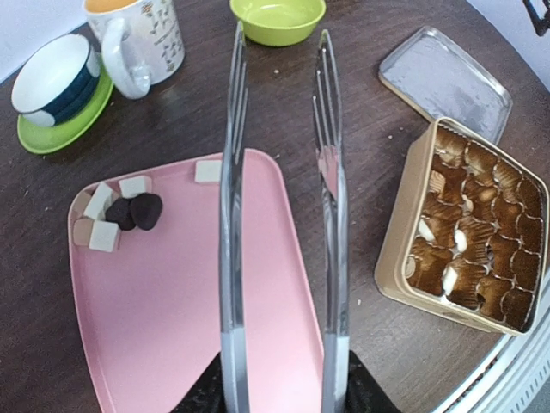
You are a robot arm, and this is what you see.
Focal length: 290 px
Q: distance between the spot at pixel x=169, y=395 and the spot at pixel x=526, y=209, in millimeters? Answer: 421 millimetres
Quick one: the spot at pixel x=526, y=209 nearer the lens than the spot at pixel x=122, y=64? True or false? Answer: False
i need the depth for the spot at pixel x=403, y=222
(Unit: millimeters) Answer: 240 millimetres
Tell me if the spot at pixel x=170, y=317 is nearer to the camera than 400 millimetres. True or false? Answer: True
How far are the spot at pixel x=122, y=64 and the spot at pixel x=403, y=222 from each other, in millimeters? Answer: 284 millimetres
